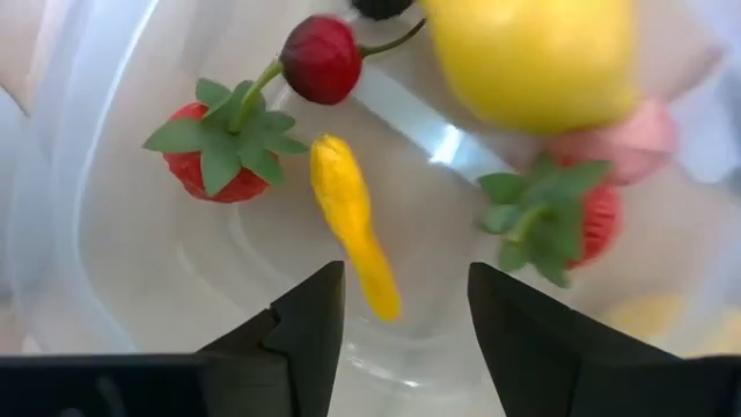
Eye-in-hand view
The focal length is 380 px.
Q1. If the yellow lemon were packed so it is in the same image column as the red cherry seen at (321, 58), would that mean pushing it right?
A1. no

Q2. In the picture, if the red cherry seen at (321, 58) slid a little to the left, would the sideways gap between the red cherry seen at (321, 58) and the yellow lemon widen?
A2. yes

